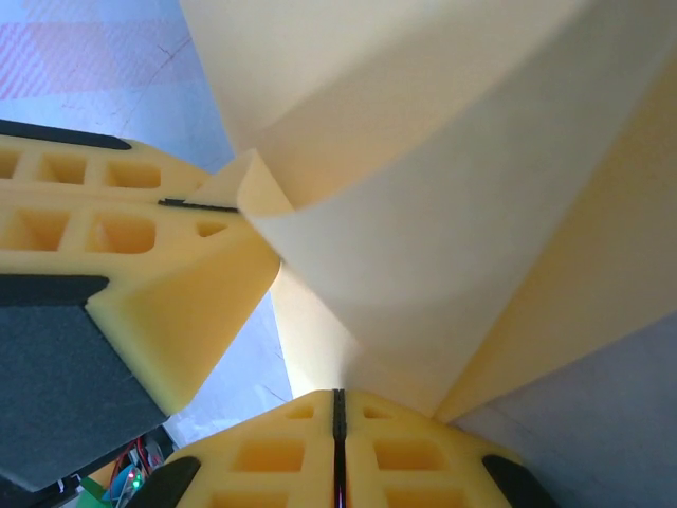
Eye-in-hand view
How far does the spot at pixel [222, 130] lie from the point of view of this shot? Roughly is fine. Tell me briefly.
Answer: Depth: 10 cm.
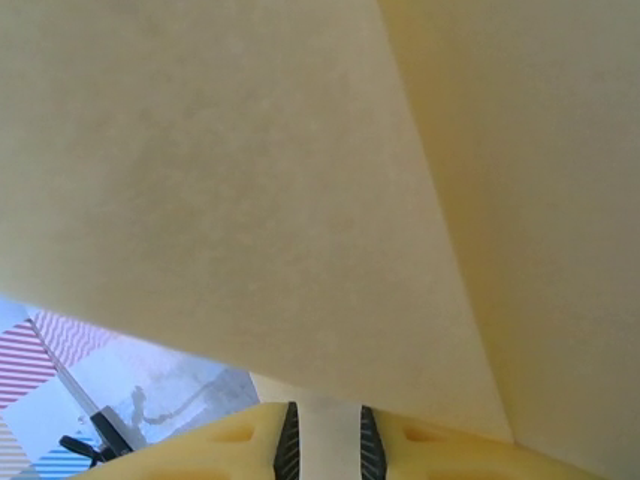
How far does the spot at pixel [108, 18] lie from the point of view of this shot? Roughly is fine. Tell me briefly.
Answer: Depth: 6 cm.
